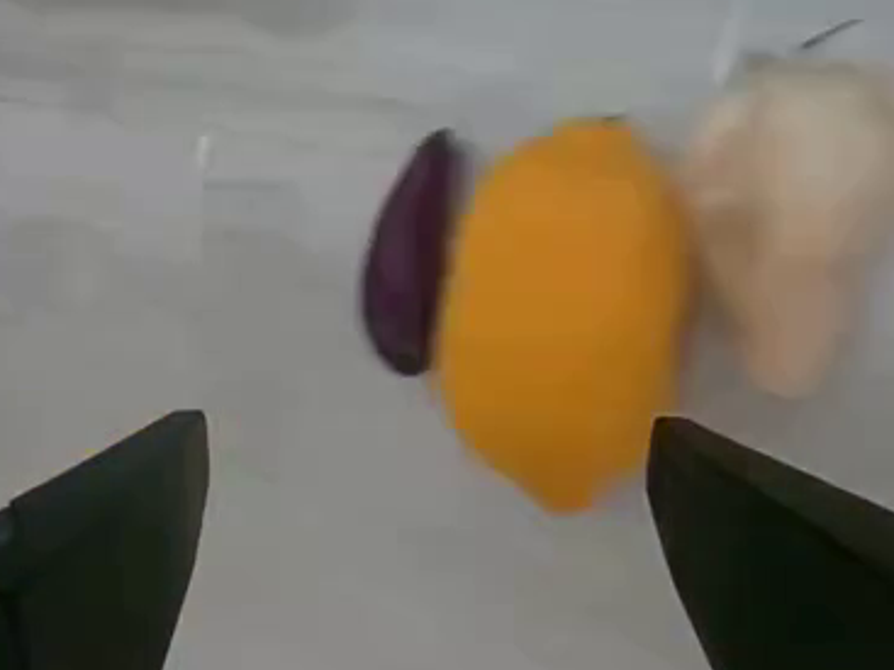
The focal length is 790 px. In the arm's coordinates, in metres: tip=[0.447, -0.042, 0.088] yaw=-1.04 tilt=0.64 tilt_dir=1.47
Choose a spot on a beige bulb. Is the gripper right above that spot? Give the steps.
Beige bulb: pixel (797, 210)
Spot straight below the gripper: (543, 407)
Offset right in the image: about 0.042 m
Offset up in the image: about 0.036 m
Image right, in the arm's axes = (cos(yaw), sin(yaw)) = (cos(-1.04), sin(-1.04)) = (0.506, -0.862)
Image up, in the arm's axes = (-sin(yaw), cos(yaw)) = (0.862, 0.506)
Move = offset right * image right + offset up * image up = 0.042 * (0.506, -0.862) + 0.036 * (0.862, 0.506) = (0.052, -0.018) m
Goal = tip + move = (0.447, -0.042) + (0.052, -0.018) = (0.499, -0.060) m
Distance to move = sqrt(0.052^2 + (-0.018)^2) = 0.055 m
Lined up (within 0.02 m)? 0.055 >= 0.02, so no
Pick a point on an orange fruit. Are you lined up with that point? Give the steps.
Orange fruit: pixel (559, 308)
Spot straight below the gripper: (543, 407)
Offset right in the image: about 0.003 m
Offset up in the image: about 0.018 m
Image right, in the arm's axes = (cos(yaw), sin(yaw)) = (cos(-1.04), sin(-1.04)) = (0.506, -0.862)
Image up, in the arm's axes = (-sin(yaw), cos(yaw)) = (0.862, 0.506)
Move = offset right * image right + offset up * image up = 0.003 * (0.506, -0.862) + 0.018 * (0.862, 0.506) = (0.017, 0.007) m
Goal = tip + move = (0.447, -0.042) + (0.017, 0.007) = (0.464, -0.035) m
Distance to move = sqrt(0.017^2 + 0.007^2) = 0.018 m
Lined up (within 0.02 m)? 0.018 < 0.02, so yes
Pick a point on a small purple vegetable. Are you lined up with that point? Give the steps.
Small purple vegetable: pixel (408, 286)
Spot straight below the gripper: (543, 407)
Offset right in the image: about -0.043 m
Offset up in the image: about 0.024 m
Image right, in the arm's axes = (cos(yaw), sin(yaw)) = (cos(-1.04), sin(-1.04)) = (0.506, -0.862)
Image up, in the arm's axes = (-sin(yaw), cos(yaw)) = (0.862, 0.506)
Move = offset right * image right + offset up * image up = -0.043 * (0.506, -0.862) + 0.024 * (0.862, 0.506) = (-0.001, 0.049) m
Goal = tip + move = (0.447, -0.042) + (-0.001, 0.049) = (0.446, 0.007) m
Distance to move = sqrt((-0.001)^2 + 0.049^2) = 0.049 m
Lined up (within 0.02 m)? 0.049 >= 0.02, so no
